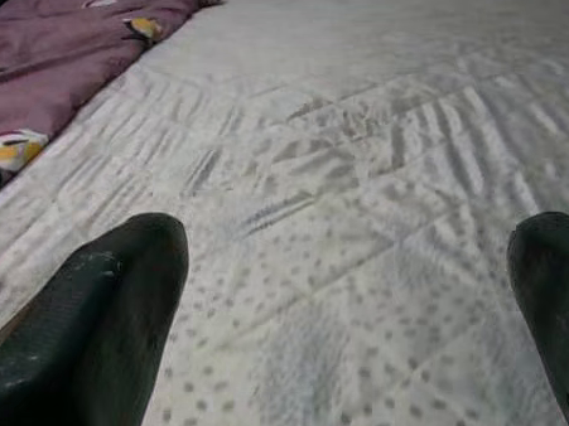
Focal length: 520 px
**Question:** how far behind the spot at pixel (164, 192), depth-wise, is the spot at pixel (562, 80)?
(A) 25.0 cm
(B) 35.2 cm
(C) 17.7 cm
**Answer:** C

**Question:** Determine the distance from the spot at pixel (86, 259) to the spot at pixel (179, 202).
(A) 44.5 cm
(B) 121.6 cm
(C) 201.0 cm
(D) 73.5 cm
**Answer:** A

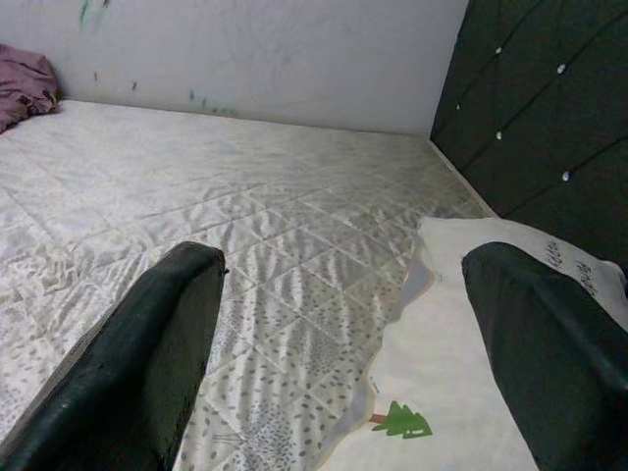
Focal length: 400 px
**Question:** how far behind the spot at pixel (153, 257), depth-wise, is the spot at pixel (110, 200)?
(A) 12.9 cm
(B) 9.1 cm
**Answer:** A

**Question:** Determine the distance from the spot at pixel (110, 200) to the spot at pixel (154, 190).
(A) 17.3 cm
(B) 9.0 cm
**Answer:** B

